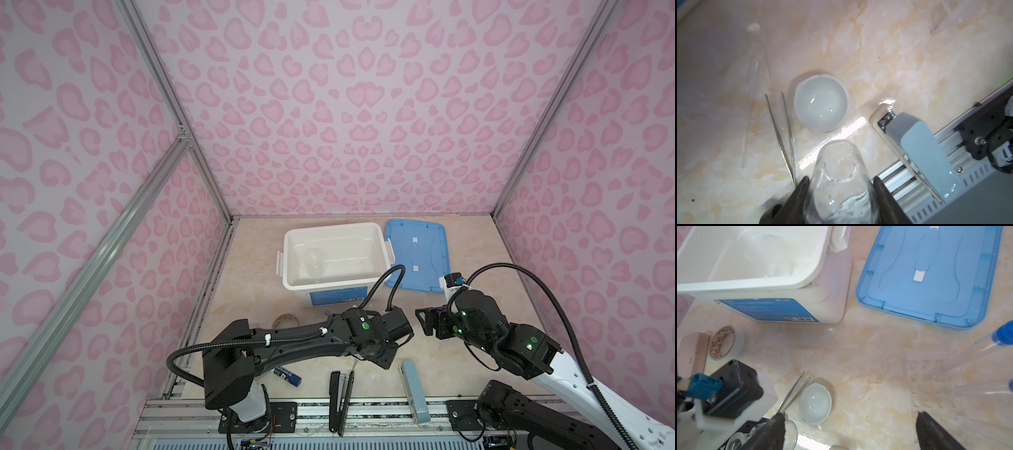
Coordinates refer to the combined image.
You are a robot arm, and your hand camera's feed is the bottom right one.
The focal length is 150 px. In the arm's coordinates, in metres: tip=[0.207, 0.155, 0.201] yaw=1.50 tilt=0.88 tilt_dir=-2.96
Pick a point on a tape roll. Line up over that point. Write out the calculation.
Tape roll: pixel (738, 345)
Spot straight below the gripper: (879, 406)
Error right in the picture ≈ -0.346 m
Error up in the picture ≈ 0.133 m
Picture right, in the arm's axes = (cos(yaw), sin(yaw)) = (cos(1.50), sin(1.50)) = (0.071, 0.997)
Picture up, in the arm's axes = (-sin(yaw), cos(yaw)) = (-0.997, 0.071)
Move = error right * picture right + error up * picture up = -0.346 * (0.071, 0.997) + 0.133 * (-0.997, 0.071) = (-0.157, -0.336) m
Goal = tip + move = (0.207, 0.155) + (-0.157, -0.336) = (0.050, -0.181) m
Length of the move = sqrt((-0.157)^2 + (-0.336)^2) = 0.371 m
Lined up before moving (within 0.02 m)? 0.371 >= 0.02, so no
